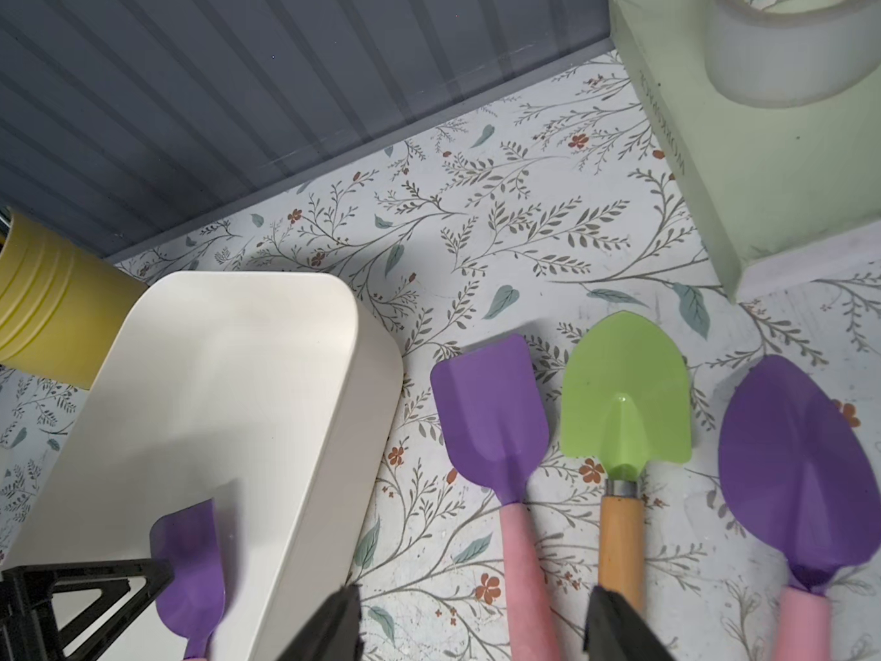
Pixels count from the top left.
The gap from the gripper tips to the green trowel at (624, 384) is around 0.188 m.
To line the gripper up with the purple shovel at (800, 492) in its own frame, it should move 0.146 m to the right and 0.048 m down.
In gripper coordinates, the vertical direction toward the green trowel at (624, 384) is down.
